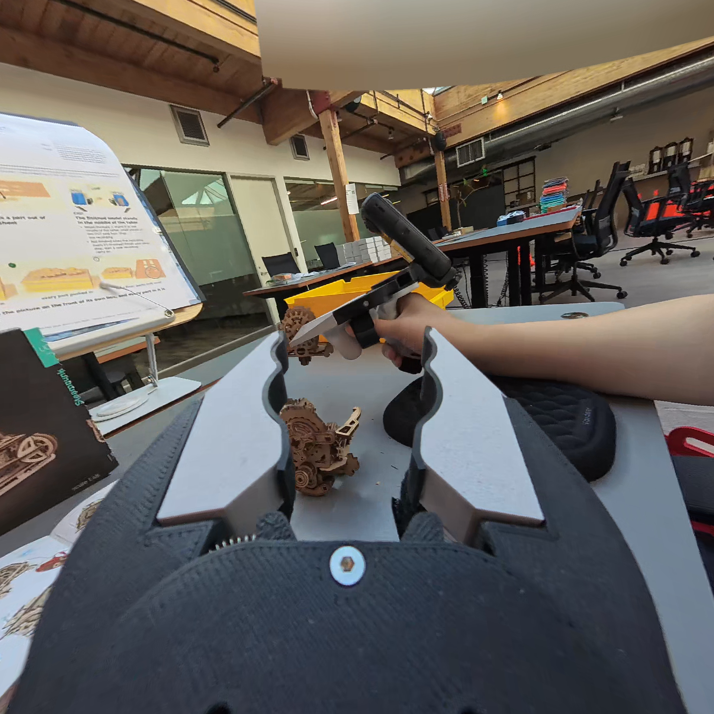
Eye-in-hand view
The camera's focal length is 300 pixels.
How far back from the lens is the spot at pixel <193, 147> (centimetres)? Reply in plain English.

I'd estimate 409.0 cm.

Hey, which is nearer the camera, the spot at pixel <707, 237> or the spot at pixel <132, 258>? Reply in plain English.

The spot at pixel <132, 258>.

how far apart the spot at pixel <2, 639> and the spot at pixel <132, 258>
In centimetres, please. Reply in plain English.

Just about 47.0 cm.

